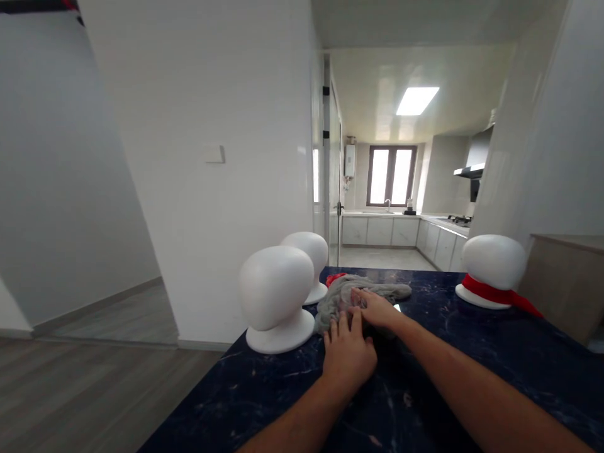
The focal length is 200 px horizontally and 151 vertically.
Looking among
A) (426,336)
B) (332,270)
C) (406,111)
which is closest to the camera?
(426,336)

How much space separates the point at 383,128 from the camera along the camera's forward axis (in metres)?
3.165

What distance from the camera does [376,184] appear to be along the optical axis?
3.659 meters

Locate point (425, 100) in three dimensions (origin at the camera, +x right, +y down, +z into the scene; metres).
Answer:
(1.111, -1.521, 1.659)

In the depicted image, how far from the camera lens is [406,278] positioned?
2.449ft

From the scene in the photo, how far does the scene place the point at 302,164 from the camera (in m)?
0.872

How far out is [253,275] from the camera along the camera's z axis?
41.9 cm

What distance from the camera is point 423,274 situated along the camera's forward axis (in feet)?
2.597

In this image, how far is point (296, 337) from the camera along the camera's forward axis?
457 mm

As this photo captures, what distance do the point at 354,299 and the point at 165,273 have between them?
118.5 centimetres

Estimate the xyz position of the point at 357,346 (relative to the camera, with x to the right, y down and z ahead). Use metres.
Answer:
(0.106, 0.309, 0.357)

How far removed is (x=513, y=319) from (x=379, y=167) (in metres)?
3.710

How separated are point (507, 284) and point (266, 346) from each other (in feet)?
2.218

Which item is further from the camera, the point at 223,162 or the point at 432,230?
the point at 432,230

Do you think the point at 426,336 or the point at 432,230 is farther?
the point at 432,230

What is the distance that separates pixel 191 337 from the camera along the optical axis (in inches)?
56.75

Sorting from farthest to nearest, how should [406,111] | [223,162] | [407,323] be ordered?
1. [406,111]
2. [223,162]
3. [407,323]

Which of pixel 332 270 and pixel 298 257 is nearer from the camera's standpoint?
pixel 298 257

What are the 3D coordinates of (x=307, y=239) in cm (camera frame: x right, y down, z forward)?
(2.0, 5.5, 64.4)

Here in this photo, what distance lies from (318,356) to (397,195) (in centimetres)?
383.7

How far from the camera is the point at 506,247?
1.495ft

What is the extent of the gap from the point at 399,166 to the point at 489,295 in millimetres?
3598

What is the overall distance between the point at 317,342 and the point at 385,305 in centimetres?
19.7
